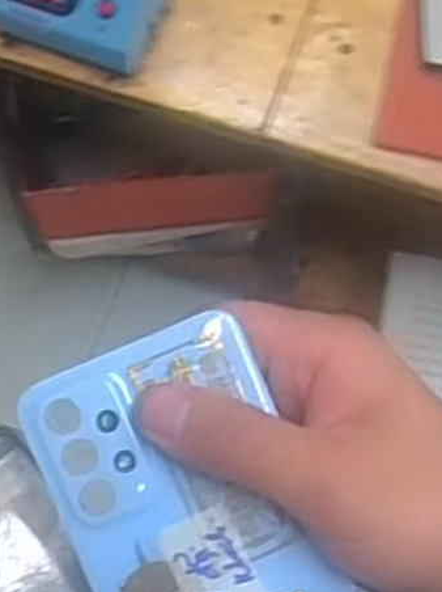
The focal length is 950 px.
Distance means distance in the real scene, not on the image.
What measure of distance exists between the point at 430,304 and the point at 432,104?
0.929 feet

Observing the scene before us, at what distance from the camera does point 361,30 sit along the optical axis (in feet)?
2.893

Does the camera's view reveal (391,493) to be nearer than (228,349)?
Yes

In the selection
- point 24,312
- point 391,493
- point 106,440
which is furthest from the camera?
point 24,312

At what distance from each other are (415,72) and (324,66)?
0.079m

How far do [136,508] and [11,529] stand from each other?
4.9 centimetres

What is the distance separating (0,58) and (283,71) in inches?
9.89

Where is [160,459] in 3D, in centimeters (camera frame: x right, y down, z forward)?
(-1.9, 5.0, 29.2)

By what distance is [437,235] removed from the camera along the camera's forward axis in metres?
1.301

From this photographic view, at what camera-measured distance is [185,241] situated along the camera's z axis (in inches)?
54.11

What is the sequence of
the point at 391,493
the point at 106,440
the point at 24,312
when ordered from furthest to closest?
the point at 24,312, the point at 106,440, the point at 391,493

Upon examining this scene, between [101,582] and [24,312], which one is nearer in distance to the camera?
[101,582]

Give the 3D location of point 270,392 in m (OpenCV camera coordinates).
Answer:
(0.016, 0.030, 0.300)

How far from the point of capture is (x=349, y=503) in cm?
26.4

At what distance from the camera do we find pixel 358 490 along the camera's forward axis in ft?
0.868

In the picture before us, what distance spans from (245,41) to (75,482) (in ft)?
2.168

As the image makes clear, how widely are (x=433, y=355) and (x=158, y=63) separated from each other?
43.8 centimetres

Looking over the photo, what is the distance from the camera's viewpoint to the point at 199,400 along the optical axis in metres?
0.285

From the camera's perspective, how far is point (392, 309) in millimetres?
1094

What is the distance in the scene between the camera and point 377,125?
864 millimetres

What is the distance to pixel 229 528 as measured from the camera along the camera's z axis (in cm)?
29.1

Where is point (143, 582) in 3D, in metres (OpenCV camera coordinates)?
(-0.024, 0.088, 0.286)
